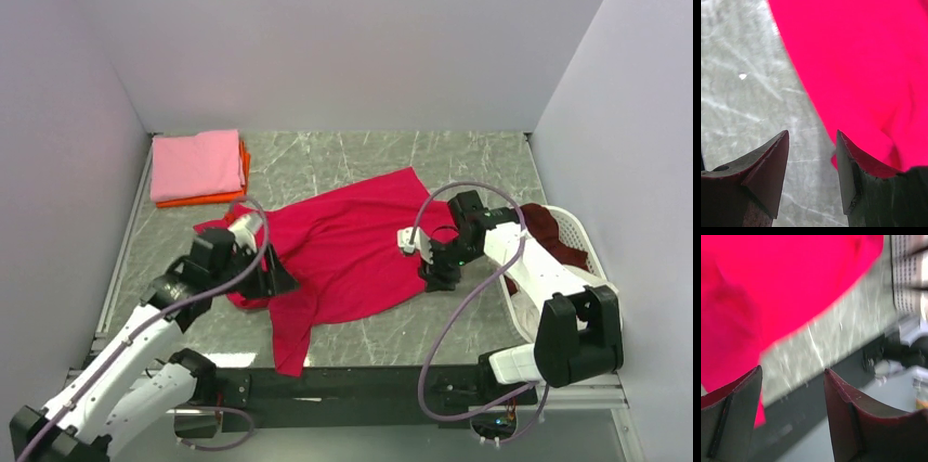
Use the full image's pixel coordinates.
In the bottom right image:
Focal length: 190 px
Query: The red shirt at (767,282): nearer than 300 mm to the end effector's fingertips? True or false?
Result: True.
